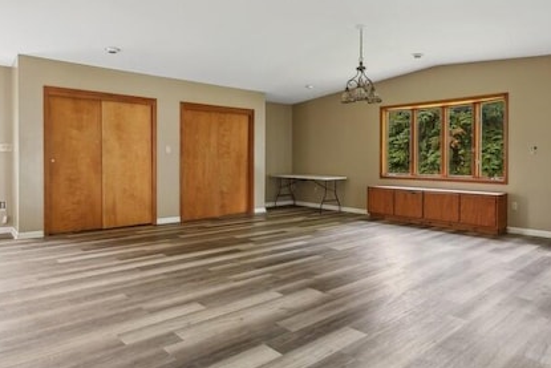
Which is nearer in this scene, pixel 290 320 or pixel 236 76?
pixel 290 320

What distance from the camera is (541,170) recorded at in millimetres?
5502

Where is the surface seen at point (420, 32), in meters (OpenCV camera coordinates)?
(1.79, -1.86, 4.75)

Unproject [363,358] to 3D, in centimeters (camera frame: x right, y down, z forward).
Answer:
(49, 96, 224)

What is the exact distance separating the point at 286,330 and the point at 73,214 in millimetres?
4754

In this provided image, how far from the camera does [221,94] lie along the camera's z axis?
763 centimetres

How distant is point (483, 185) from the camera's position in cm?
617

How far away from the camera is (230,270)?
4.02 m

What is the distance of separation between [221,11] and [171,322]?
304 centimetres

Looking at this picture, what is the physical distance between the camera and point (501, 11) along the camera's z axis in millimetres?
3916

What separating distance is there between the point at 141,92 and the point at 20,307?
14.0 feet

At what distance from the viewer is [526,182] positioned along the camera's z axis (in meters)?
5.66

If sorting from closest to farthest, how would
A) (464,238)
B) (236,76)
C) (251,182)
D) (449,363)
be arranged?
(449,363) → (464,238) → (236,76) → (251,182)

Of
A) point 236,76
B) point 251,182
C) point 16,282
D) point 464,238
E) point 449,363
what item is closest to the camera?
point 449,363

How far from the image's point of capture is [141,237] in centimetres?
582

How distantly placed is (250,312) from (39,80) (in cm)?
481

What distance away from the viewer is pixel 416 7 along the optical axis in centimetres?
395

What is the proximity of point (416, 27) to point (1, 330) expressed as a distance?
4.71 metres

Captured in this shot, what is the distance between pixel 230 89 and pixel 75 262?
4361 mm

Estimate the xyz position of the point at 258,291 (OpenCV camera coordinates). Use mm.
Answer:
(-128, 878, 3377)

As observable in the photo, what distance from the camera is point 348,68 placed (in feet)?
21.3

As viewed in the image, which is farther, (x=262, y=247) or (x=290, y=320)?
(x=262, y=247)

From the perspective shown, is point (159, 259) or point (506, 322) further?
point (159, 259)
